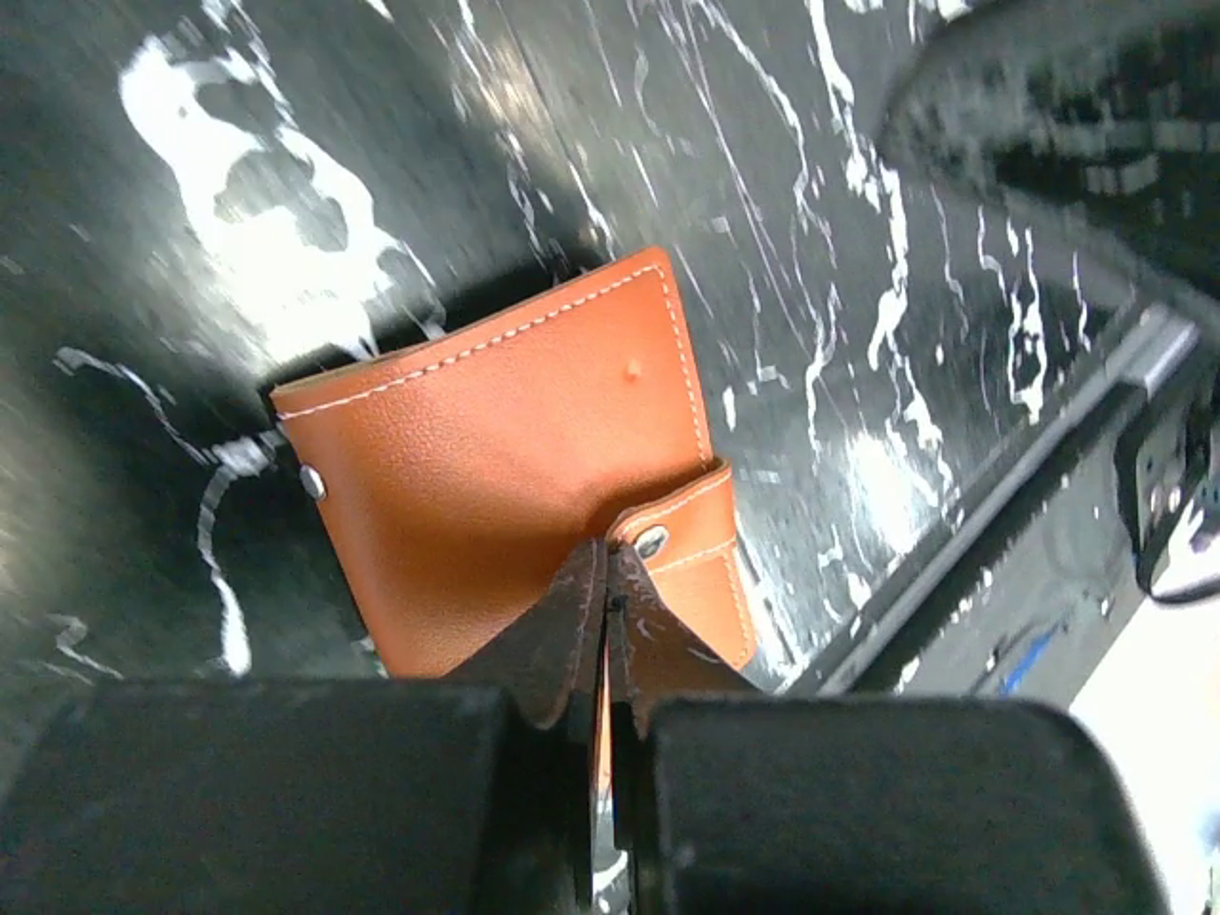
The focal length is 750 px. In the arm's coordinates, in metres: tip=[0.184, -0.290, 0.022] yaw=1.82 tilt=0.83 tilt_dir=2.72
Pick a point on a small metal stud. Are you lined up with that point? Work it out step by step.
Small metal stud: at (311, 477)
Where the gripper would land if lowered vertically: (560, 537)
Gap right in the image: about -0.052 m
Gap up in the image: about 0.023 m
Image right, in the arm's axes = (cos(yaw), sin(yaw)) = (cos(1.82), sin(1.82)) = (-0.247, 0.969)
Image up, in the arm's axes = (-sin(yaw), cos(yaw)) = (-0.969, -0.247)
Move = gap right * image right + gap up * image up = -0.052 * (-0.247, 0.969) + 0.023 * (-0.969, -0.247) = (-0.009, -0.056) m
Target = tip + move = (0.184, -0.290) + (-0.009, -0.056) = (0.175, -0.346) m
Distance to move = sqrt((-0.009)^2 + (-0.056)^2) = 0.057 m
Lined up (within 0.02 m)? 0.057 >= 0.02, so no
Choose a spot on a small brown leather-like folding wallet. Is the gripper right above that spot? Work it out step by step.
Small brown leather-like folding wallet: at (540, 429)
Where the gripper would land if lowered vertically: (560, 537)
Gap right in the image: about -0.012 m
Gap up in the image: about 0.028 m
Image right, in the arm's axes = (cos(yaw), sin(yaw)) = (cos(1.82), sin(1.82)) = (-0.247, 0.969)
Image up, in the arm's axes = (-sin(yaw), cos(yaw)) = (-0.969, -0.247)
Move = gap right * image right + gap up * image up = -0.012 * (-0.247, 0.969) + 0.028 * (-0.969, -0.247) = (-0.024, -0.019) m
Target = tip + move = (0.184, -0.290) + (-0.024, -0.019) = (0.160, -0.309) m
Distance to move = sqrt((-0.024)^2 + (-0.019)^2) = 0.031 m
Lined up (within 0.02 m)? 0.031 >= 0.02, so no
